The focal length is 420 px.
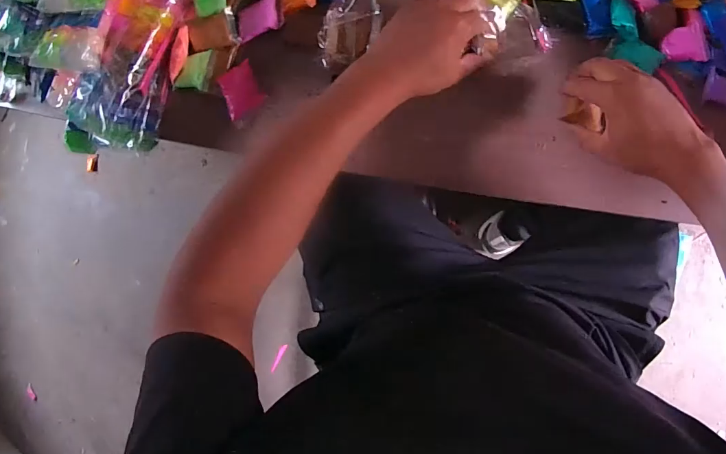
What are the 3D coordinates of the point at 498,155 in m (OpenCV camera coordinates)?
(0.149, -0.079, 0.446)

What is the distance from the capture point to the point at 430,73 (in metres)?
0.36

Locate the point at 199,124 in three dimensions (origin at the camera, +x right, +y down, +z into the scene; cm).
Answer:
(-21.9, -12.2, 51.2)

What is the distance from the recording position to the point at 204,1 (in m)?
0.46

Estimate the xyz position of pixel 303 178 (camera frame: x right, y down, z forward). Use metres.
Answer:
(-0.052, -0.040, 0.365)

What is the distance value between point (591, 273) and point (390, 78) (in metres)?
0.36

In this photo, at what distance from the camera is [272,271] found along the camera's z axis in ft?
1.15

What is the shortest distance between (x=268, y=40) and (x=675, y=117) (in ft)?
1.59

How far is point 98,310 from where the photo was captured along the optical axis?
132.1 centimetres

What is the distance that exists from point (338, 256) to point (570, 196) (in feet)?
0.95

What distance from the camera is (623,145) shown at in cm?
31.4

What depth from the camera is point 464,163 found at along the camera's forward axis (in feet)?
1.49

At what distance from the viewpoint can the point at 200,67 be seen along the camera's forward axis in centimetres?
49.8

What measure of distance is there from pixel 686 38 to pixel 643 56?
0.07 m

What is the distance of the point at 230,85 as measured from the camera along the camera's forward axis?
489 mm

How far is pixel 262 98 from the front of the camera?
0.51m
